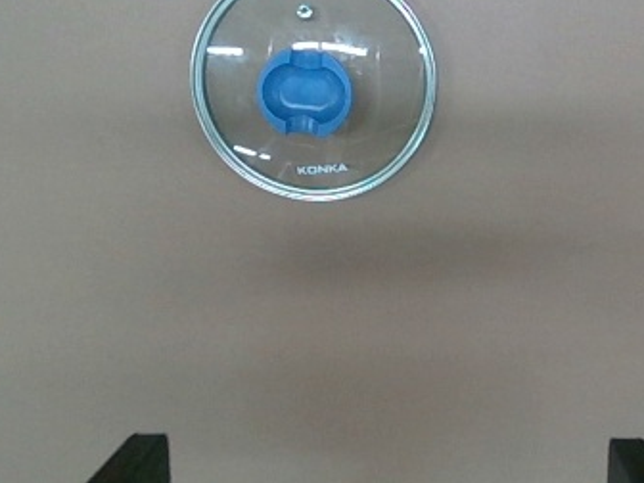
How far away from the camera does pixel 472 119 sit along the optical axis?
52.4 centimetres

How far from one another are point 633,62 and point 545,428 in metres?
0.31

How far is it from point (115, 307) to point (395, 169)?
24.3cm

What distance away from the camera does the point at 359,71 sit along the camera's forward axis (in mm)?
519

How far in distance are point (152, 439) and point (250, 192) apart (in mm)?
412

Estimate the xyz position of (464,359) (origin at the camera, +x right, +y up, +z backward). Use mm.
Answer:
(115, -94, -595)

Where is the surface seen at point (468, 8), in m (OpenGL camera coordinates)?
(0.101, 0.162, -0.496)

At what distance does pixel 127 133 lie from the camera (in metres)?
0.56

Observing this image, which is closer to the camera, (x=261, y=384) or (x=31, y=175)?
(x=31, y=175)

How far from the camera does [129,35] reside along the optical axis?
1.736 feet

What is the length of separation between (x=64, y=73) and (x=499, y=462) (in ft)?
1.49

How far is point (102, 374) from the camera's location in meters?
0.63

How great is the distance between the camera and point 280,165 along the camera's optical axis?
1.807ft

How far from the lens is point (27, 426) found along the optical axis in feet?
2.15

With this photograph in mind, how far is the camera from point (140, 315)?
0.61 metres

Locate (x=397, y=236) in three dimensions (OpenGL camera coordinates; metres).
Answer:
(0.058, 0.004, -0.563)

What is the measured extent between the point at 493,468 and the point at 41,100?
456 millimetres

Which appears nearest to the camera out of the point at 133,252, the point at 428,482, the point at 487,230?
the point at 487,230

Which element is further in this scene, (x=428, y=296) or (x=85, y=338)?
(x=85, y=338)

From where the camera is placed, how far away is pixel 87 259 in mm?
595

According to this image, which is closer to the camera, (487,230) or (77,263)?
(487,230)

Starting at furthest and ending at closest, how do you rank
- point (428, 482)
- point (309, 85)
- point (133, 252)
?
point (428, 482) > point (133, 252) > point (309, 85)

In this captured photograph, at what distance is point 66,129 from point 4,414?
0.25m
